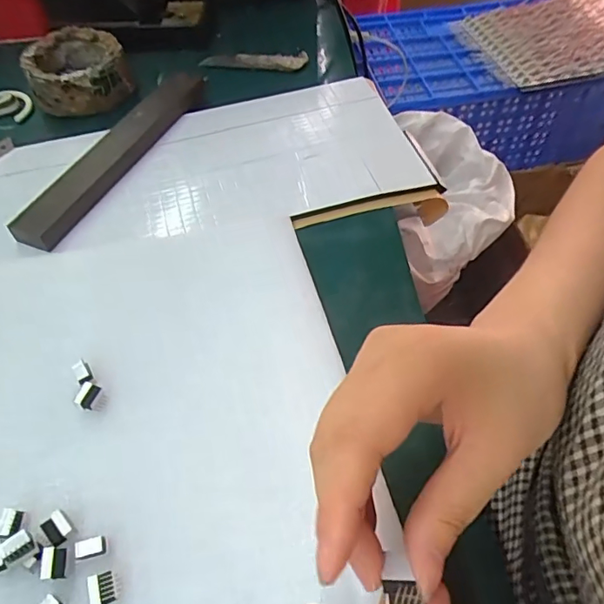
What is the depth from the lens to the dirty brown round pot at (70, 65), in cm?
46.0
